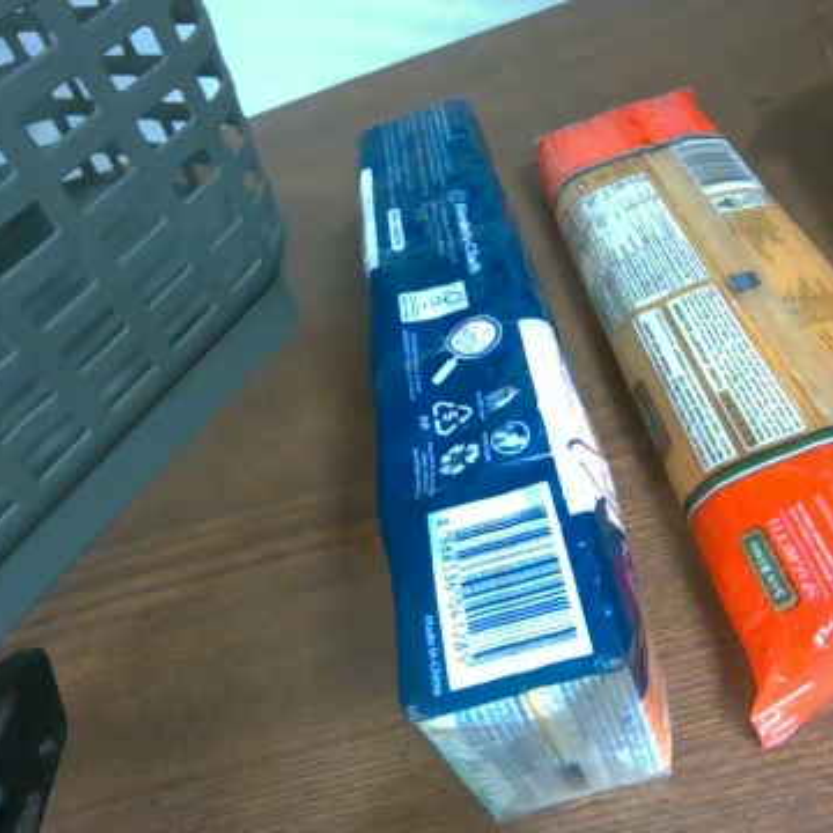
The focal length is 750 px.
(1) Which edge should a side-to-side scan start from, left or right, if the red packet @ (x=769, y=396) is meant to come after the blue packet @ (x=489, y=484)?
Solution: left
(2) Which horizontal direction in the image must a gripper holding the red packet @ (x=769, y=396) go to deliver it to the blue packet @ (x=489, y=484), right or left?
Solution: left
